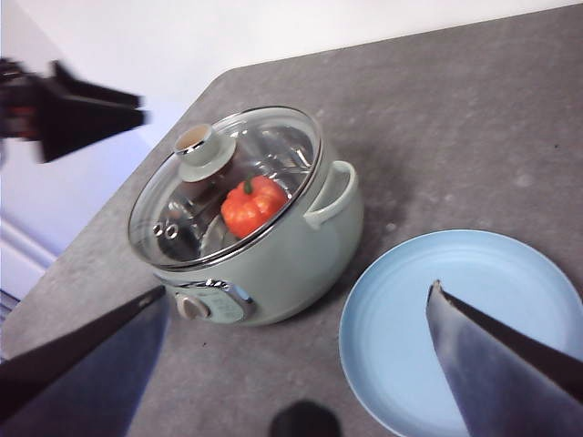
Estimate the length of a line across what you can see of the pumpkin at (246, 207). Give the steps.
Real span ≈ 7.4 cm
Edge pixels: (226, 224), (276, 183)
Span in pixels = √((276 − 226)² + (224 − 183)²) = 65 px
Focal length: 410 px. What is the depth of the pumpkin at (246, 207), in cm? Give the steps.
Depth = focal length × real span / span in pixels = 410 × 7.4 / 65 = 46.7 cm
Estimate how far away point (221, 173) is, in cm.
41.7
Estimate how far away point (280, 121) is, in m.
0.48
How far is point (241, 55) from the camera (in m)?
0.97
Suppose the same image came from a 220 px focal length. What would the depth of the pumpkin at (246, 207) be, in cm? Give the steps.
Depth = focal length × real span / span in pixels = 220 × 7.4 / 65 = 25.0 cm
